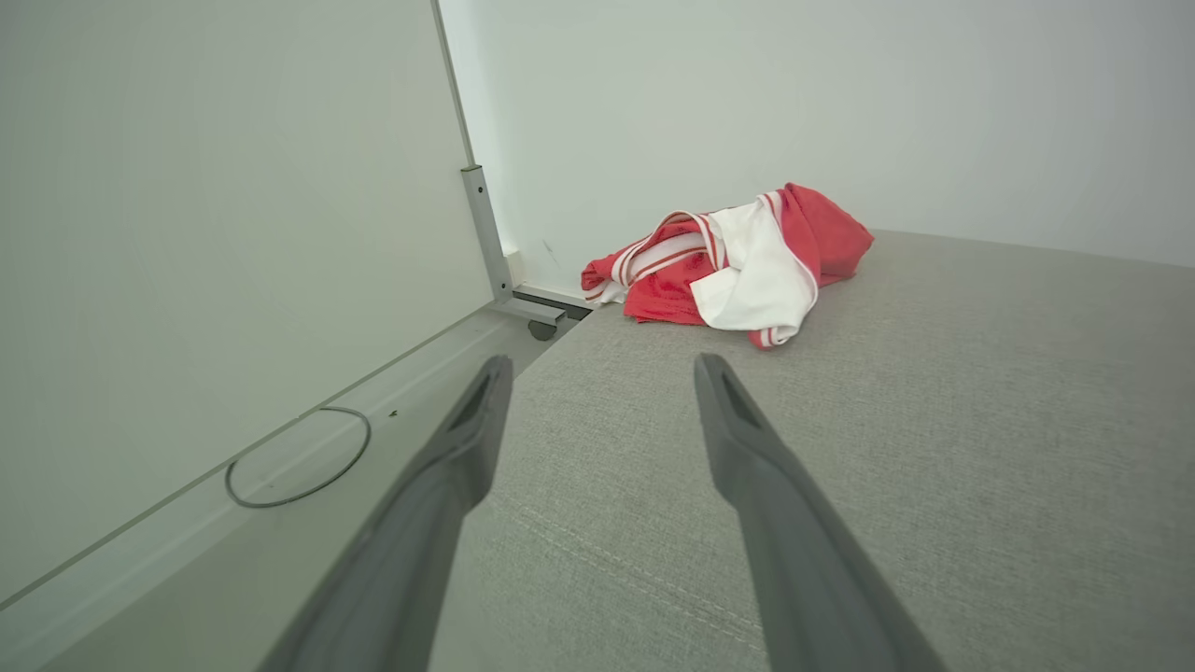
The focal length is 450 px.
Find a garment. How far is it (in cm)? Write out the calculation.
Location: (728, 269)
Edge pixels: (625, 303), (870, 243)
Span in pixels = sqrt((870 - 625)^2 + (303 - 243)^2) = 252 px
Actual span: about 21.4 cm
Depth = focal length * actual span / span in pixels = 450 * 21.4 / 252 = 38.2 cm
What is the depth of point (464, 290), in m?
1.00
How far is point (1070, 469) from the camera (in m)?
0.22
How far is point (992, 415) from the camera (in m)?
0.25
